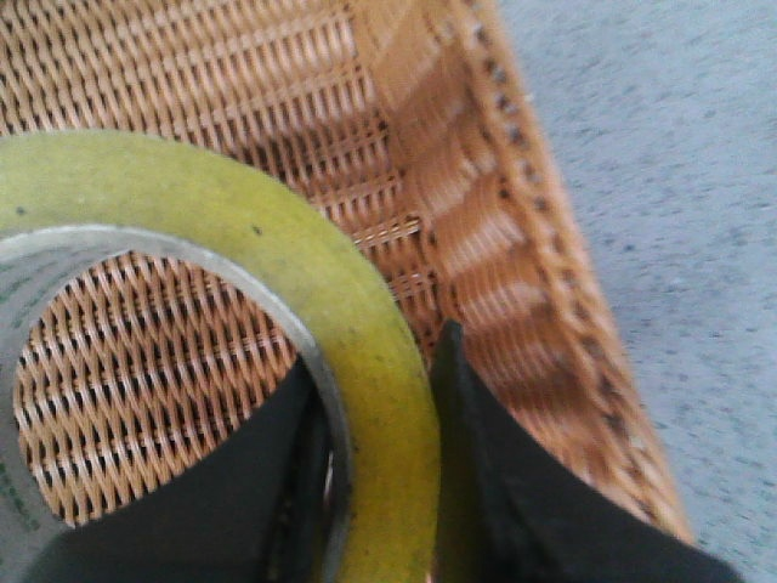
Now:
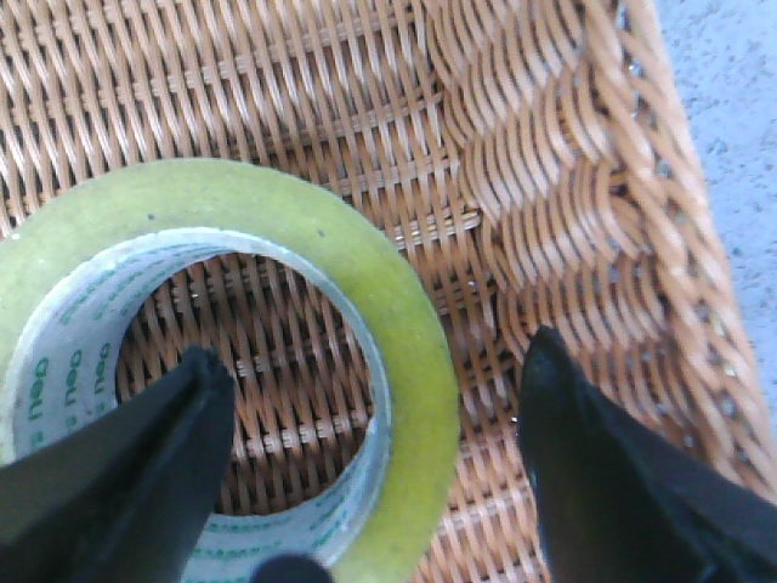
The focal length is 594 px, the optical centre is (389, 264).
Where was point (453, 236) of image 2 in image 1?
[399, 239]
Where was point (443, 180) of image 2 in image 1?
[390, 196]
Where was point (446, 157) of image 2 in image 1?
[391, 178]
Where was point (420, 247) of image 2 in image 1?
[374, 248]
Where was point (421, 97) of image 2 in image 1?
[370, 134]
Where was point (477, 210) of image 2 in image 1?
[417, 219]
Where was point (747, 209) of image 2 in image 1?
[635, 213]
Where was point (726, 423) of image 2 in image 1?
[594, 361]
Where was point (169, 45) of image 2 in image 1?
[168, 101]
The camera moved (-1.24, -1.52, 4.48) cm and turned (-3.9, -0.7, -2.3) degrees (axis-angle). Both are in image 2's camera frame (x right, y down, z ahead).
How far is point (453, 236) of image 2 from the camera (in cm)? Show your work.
Same point in image 1: (399, 239)
Lens distortion: small
Corrected for the turn = (399, 239) rotated by (3.9, 0.7, 2.3) degrees = (408, 199)
Disparity in x = 408 - 453 = -45 px
Pixels from centre = 408 - 389 = 19 px
Depth = (focal length * move right - pixels from centre * move ahead) / disparity = (594 * (-1.24) - 19 * 4.48) / (-45) = (-736.56 - 85.12) / (-45) = -821.68 / (-45) = 18.3 cm
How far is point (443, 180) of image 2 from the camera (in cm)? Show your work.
Same point in image 1: (390, 196)
Lens distortion: small
Corrected for the turn = (390, 196) rotated by (3.9, 0.7, 2.3) degrees = (401, 155)
Disparity in x = 401 - 443 = -42 px
Pixels from centre = 401 - 389 = 12 px
Depth = (focal length * move right - pixels from centre * move ahead) / disparity = (594 * (-1.24) - 12 * 4.48) / (-42) = (-736.56 - 53.76) / (-42) = -790.32 / (-42) = 18.8 cm
